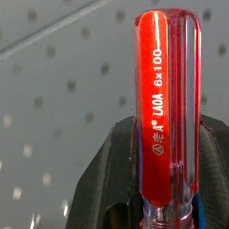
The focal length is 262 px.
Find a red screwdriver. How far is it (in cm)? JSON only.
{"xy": [168, 119], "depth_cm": 7.8}
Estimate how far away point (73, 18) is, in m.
0.175
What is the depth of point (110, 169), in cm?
6.8
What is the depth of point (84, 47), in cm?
17.9
